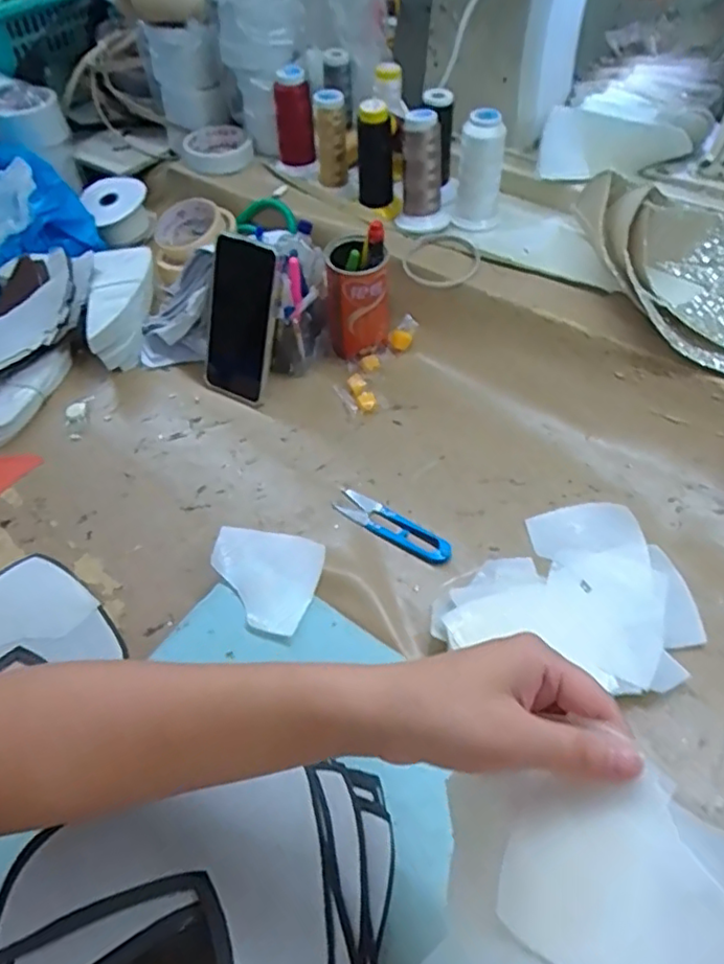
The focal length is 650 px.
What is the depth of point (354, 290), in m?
0.660
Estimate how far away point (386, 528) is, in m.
0.584
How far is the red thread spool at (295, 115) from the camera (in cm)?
82.2
